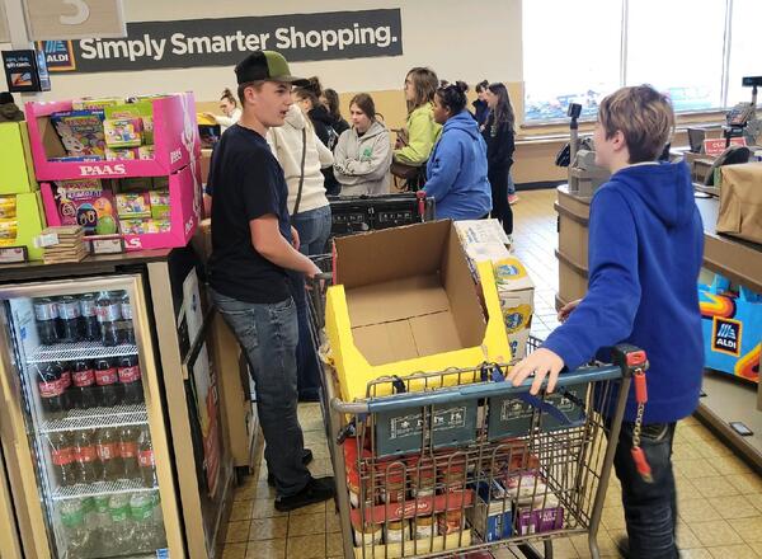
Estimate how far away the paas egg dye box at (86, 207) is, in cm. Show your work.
Opposite edges: (57, 207), (116, 207)
Actual size ≈ 19.7 cm
Size in pixels = 116 - 57 = 59 px
Focal length ≈ 690 px
Depth = focal length × actual size / size in pixels = 690 × 19.7 / 59 = 230.4 cm
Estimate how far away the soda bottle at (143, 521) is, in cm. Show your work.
Opposite edges: (141, 492), (145, 551)
Actual size ≈ 22.3 cm
Size in pixels = √((145 - 141)² + (551 - 492)²) = 59 px
Depth = focal length × actual size / size in pixels = 690 × 22.3 / 59 = 260.8 cm
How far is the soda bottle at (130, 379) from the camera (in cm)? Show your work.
Opposite edges: (127, 355), (132, 404)
Actual size ≈ 17.7 cm
Size in pixels = √((132 - 127)² + (404 - 355)²) = 49 px
Depth = focal length × actual size / size in pixels = 690 × 17.7 / 49 = 249.2 cm
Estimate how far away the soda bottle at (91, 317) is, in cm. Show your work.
Opposite edges: (87, 294), (93, 341)
Actual size ≈ 16.9 cm
Size in pixels = √((93 - 87)² + (341 - 294)²) = 47 px
Depth = focal length × actual size / size in pixels = 690 × 16.9 / 47 = 248.1 cm
